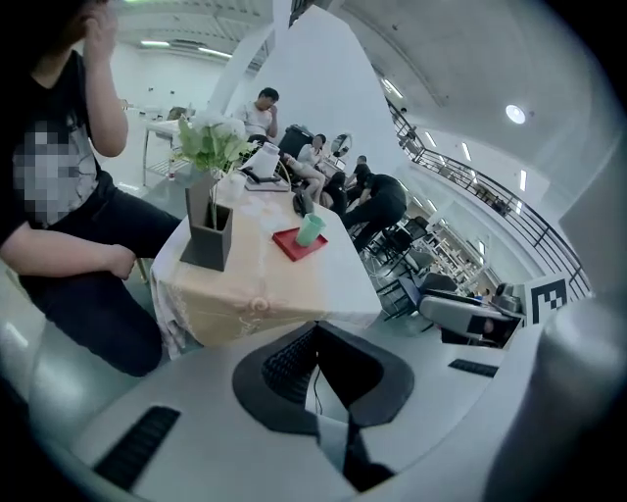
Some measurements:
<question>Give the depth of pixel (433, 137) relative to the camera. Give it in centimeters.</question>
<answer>319.2 centimeters</answer>
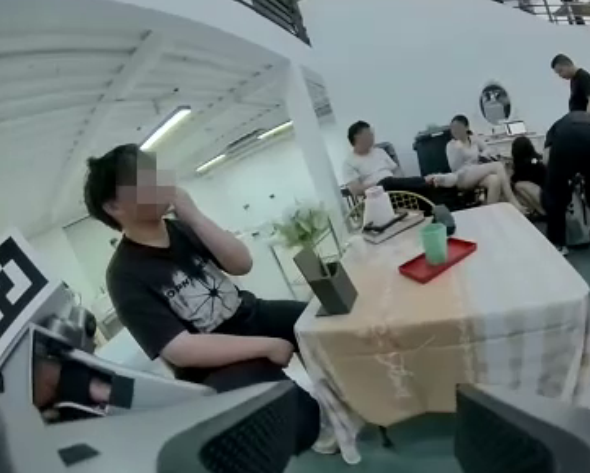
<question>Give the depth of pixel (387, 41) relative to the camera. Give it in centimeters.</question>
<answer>280.1 centimeters</answer>
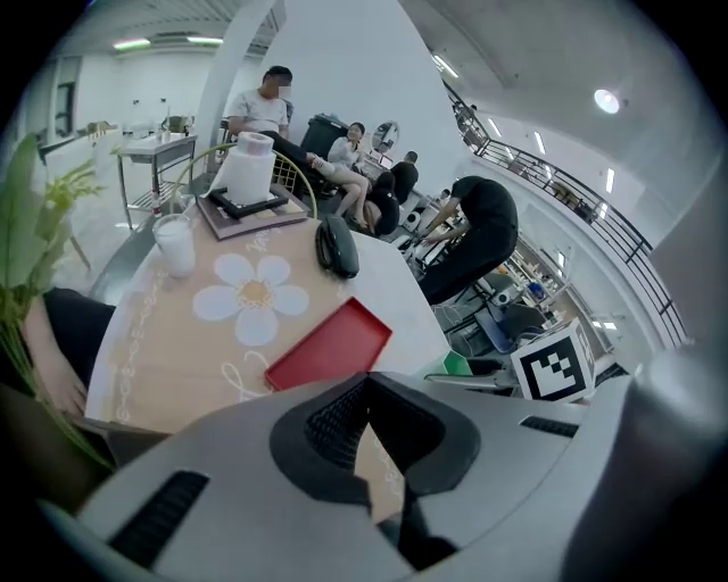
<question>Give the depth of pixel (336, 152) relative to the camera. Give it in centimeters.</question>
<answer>156.6 centimeters</answer>
